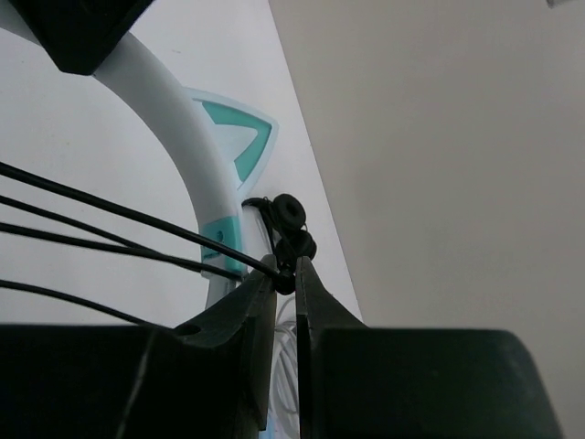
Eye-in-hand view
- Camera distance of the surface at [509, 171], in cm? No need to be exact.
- 62 centimetres
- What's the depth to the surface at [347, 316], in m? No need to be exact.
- 0.08 metres
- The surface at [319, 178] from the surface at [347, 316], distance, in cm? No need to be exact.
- 74 centimetres
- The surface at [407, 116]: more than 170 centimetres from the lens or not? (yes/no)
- no
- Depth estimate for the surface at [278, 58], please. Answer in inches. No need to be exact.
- 30 inches
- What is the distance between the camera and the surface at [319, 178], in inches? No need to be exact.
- 32 inches
